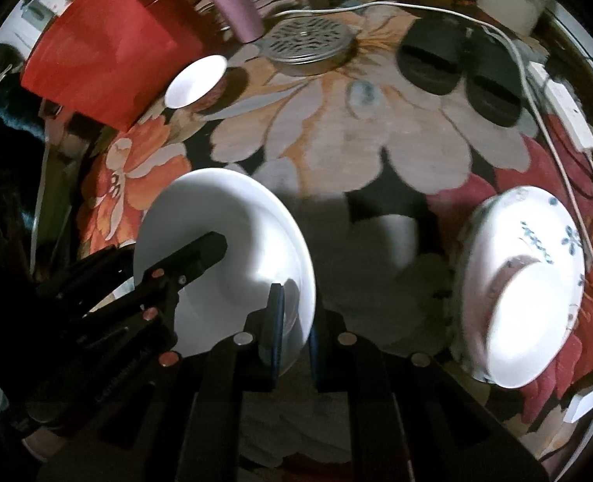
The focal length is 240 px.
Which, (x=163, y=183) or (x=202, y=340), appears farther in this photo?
(x=163, y=183)

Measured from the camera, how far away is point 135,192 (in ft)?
1.128

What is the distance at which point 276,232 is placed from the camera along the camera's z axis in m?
0.132

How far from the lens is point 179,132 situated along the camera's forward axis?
1.102 feet

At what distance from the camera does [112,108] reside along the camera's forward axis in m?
0.316

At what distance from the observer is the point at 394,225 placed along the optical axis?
9.13 inches

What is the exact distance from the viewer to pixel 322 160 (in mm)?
262

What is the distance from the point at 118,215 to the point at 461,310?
1.669 ft

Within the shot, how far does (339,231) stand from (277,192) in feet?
0.274

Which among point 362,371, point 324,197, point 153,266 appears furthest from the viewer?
point 324,197

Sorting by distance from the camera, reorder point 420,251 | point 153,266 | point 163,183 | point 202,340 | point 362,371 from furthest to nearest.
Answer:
point 163,183, point 420,251, point 202,340, point 153,266, point 362,371

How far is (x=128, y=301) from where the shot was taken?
3.35 inches

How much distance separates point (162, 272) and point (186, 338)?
0.053 metres

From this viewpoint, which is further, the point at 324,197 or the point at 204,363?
the point at 324,197

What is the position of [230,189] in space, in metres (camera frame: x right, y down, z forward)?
(-0.034, -0.026, 0.118)

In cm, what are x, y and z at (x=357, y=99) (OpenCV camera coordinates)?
(8.0, -18.0, 26.2)

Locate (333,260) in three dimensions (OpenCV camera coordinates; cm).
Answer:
(3.8, 2.0, 24.4)

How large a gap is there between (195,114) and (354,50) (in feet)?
0.912

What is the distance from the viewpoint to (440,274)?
0.212 metres

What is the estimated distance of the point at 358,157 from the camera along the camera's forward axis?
25.2 cm

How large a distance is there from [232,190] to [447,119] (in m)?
0.280

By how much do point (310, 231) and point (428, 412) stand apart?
0.716 feet

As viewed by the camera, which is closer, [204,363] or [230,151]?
[204,363]
